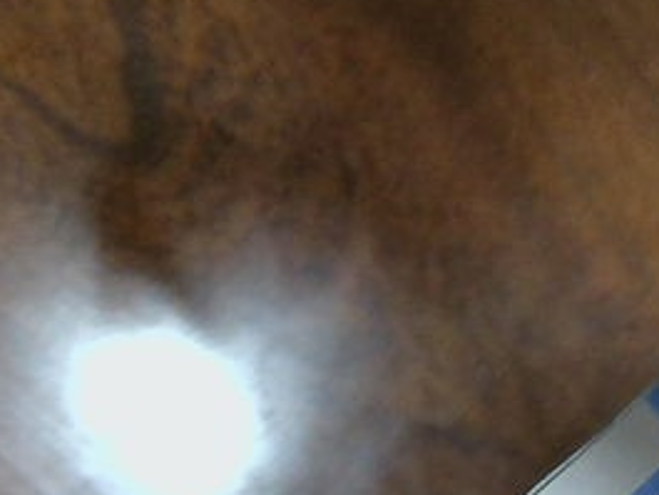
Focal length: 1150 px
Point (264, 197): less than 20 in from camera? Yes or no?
Yes.
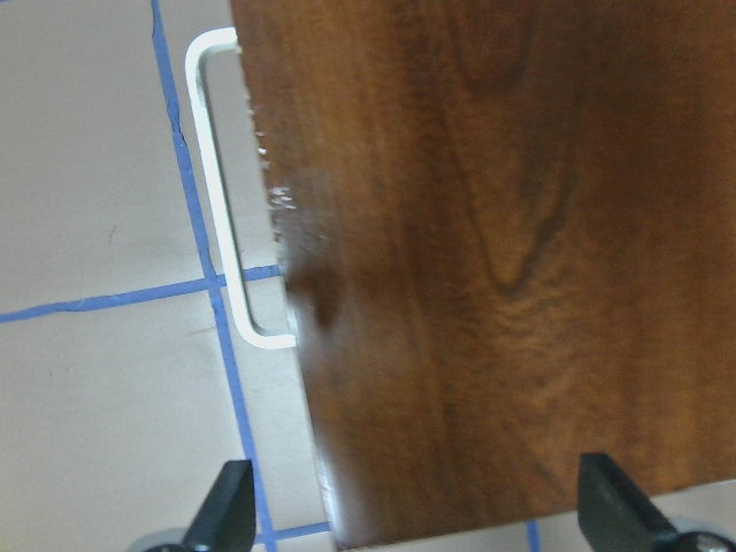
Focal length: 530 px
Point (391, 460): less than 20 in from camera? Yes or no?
Yes.
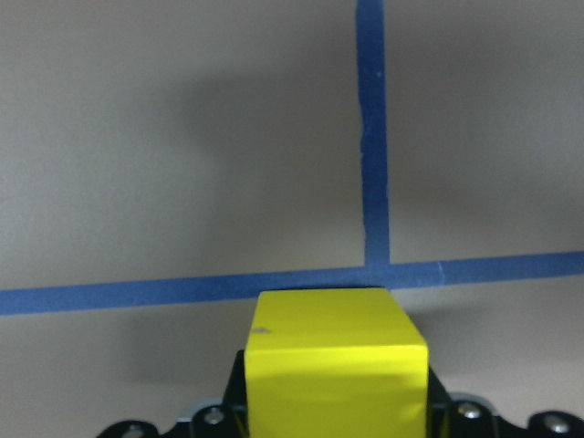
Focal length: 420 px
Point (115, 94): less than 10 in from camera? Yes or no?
Yes.
